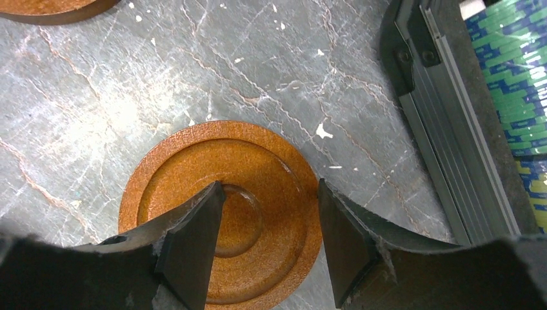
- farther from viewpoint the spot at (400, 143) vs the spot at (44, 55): The spot at (400, 143).
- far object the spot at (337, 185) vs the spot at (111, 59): The spot at (337, 185).
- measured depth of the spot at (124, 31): 146 millimetres.
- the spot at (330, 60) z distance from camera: 164 millimetres.
